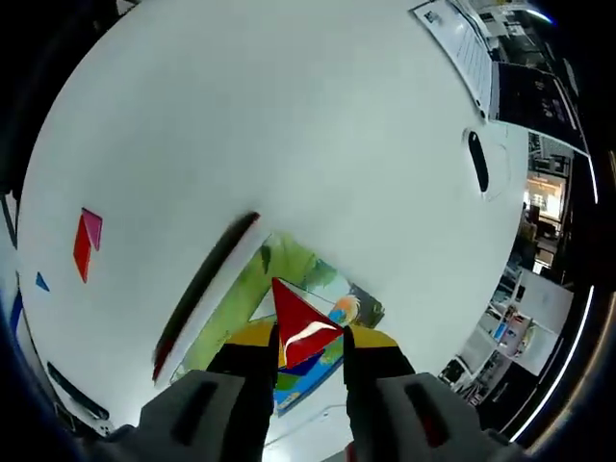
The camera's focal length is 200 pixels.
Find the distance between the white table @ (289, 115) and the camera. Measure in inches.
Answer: 5.4 in, roughly.
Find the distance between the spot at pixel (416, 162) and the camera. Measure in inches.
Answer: 7.7 in, roughly.
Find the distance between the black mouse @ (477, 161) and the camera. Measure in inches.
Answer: 9.4 in, roughly.
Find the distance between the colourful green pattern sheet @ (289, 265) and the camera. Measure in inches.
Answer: 5.8 in, roughly.
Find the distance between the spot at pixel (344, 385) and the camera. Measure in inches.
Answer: 10.4 in, roughly.
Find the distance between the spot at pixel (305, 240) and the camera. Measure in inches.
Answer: 6.6 in, roughly.
